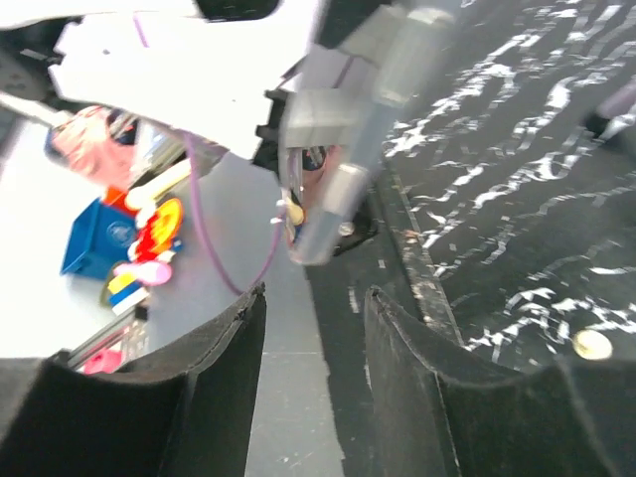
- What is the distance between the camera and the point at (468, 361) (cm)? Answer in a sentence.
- The image puts the point at (468, 361) at a depth of 7.9 centimeters.
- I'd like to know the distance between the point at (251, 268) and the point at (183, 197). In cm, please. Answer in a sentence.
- In the real scene, the point at (251, 268) and the point at (183, 197) are separated by 33.1 centimeters, point to point.
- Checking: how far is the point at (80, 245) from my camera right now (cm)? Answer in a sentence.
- The estimated depth of the point at (80, 245) from the camera is 224.5 centimeters.
